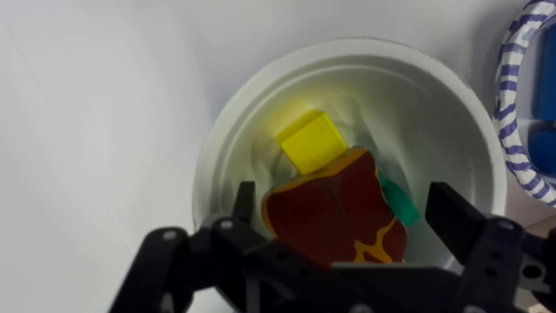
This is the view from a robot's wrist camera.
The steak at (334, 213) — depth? Around 0.169 m.
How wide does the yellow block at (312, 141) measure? Looks like 0.032 m.
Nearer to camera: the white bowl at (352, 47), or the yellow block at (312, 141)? The white bowl is nearer.
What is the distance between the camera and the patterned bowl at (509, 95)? The depth is 0.180 m.
